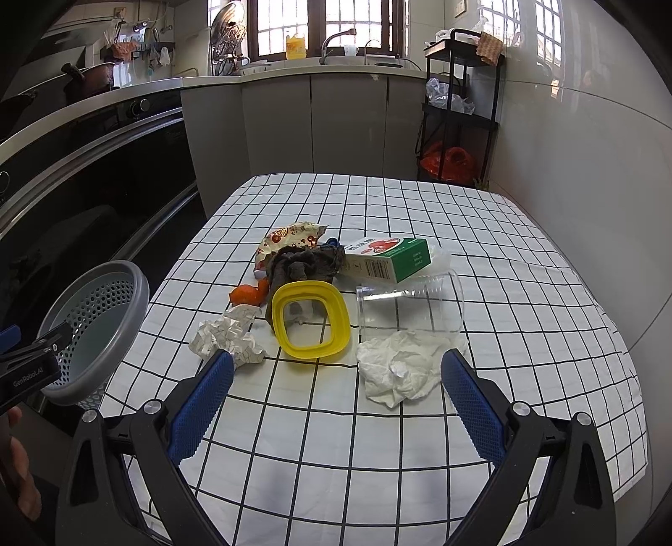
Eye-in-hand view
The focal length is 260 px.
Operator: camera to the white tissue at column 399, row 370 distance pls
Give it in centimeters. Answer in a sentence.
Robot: From where the picture was taken, the white tissue at column 399, row 370 is about 19.1 cm away.
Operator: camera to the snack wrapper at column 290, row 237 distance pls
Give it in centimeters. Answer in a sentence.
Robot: From where the picture was taken, the snack wrapper at column 290, row 237 is about 32.6 cm away.
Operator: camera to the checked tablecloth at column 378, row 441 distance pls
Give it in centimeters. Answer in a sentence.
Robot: From where the picture was taken, the checked tablecloth at column 378, row 441 is about 17.6 cm away.
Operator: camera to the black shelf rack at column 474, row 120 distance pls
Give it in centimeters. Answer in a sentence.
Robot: From where the picture was taken, the black shelf rack at column 474, row 120 is about 67.1 cm away.
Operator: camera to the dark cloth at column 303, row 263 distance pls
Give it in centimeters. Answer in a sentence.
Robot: From where the picture was taken, the dark cloth at column 303, row 263 is about 27.5 cm away.
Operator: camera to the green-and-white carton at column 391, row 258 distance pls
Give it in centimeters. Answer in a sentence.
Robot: From where the picture was taken, the green-and-white carton at column 391, row 258 is about 21.8 cm away.
